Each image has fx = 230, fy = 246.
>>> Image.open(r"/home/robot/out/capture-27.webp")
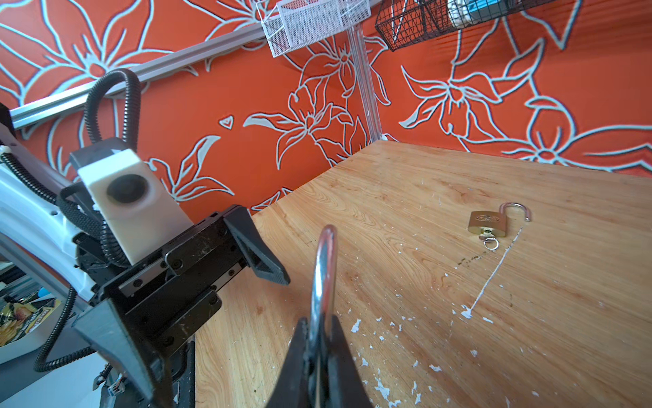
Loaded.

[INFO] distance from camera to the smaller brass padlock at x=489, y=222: 36.3 cm.
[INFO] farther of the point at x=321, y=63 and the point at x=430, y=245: The point at x=321, y=63.
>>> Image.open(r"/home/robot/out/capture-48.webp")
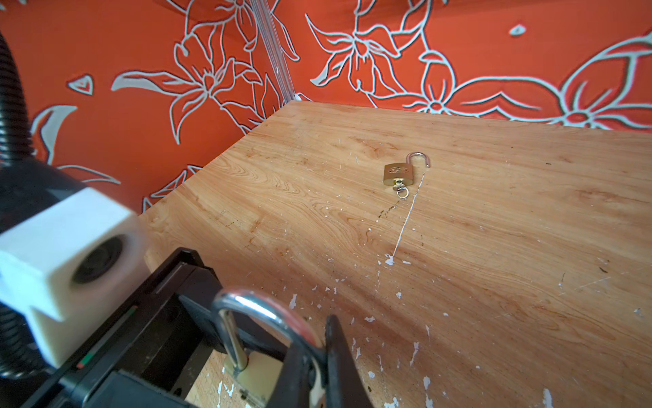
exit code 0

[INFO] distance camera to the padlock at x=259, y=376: 11.4 cm.
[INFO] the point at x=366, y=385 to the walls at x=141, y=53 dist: 72.7 cm.
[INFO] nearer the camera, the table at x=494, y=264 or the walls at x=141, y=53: The table.
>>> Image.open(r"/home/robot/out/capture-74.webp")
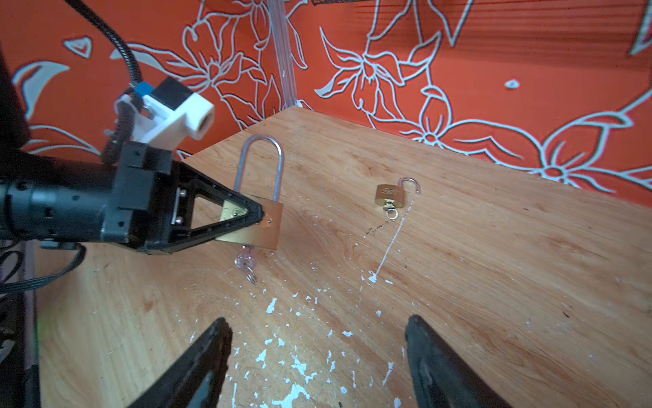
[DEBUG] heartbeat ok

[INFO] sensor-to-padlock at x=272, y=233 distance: 22.5 cm.
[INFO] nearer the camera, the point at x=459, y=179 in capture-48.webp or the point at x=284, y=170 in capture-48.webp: The point at x=459, y=179 in capture-48.webp.
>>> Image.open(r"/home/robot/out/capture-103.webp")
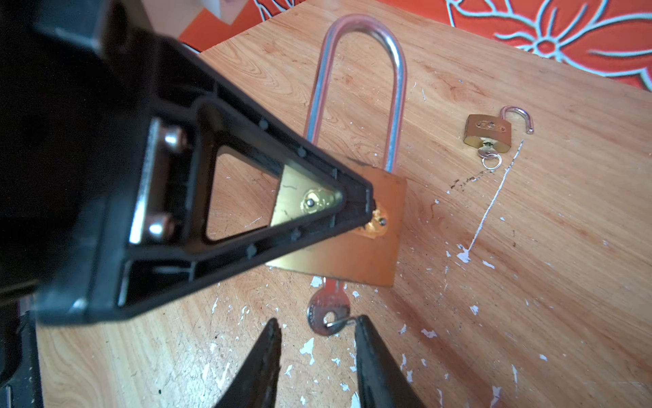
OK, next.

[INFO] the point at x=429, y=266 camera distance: 21.6 cm.
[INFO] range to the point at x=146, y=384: 18.7 cm.
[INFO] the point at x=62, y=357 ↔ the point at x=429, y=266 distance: 33.9 cm.
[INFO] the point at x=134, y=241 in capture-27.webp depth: 16.9 cm.
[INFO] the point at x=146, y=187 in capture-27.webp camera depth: 15.6 cm.
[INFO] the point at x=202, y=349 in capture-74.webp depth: 7.4 cm.
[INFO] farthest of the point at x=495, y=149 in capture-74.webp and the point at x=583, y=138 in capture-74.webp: The point at x=495, y=149 in capture-74.webp.
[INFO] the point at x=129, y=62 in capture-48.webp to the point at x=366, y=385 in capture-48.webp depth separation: 28.5 cm.
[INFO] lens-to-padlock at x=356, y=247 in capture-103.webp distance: 9.2 cm.
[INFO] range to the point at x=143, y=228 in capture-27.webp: 17.0 cm.
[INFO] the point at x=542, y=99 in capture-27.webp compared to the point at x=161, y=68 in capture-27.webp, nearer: The point at x=542, y=99 in capture-27.webp.
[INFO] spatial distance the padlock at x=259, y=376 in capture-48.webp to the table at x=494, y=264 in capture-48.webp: 28.6 cm.
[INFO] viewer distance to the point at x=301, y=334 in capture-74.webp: 27.2 cm.
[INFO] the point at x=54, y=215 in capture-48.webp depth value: 7.4 cm.
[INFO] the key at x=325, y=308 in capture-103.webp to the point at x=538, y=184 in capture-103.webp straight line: 28.7 cm.
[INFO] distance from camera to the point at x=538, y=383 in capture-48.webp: 19.8 cm.
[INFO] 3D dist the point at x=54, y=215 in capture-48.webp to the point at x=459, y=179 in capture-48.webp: 43.7 cm.
